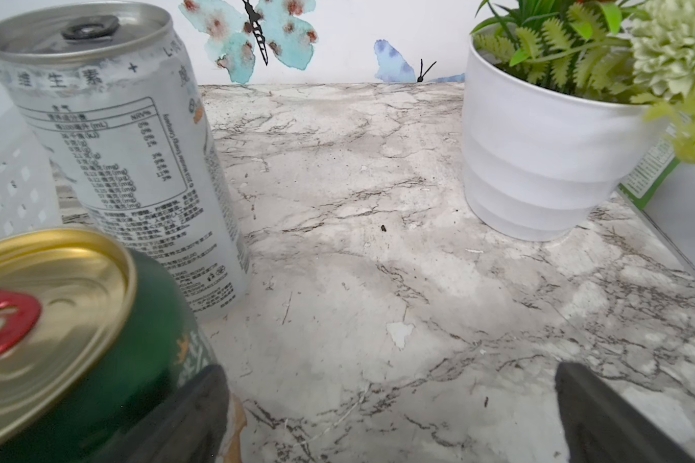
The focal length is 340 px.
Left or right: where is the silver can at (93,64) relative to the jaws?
Going by the photo, left.

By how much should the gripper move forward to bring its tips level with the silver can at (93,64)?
The silver can at (93,64) is 49 mm ahead.

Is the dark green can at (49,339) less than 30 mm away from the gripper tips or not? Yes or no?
no

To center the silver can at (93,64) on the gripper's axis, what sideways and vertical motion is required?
Go 92 mm left and 73 mm up.

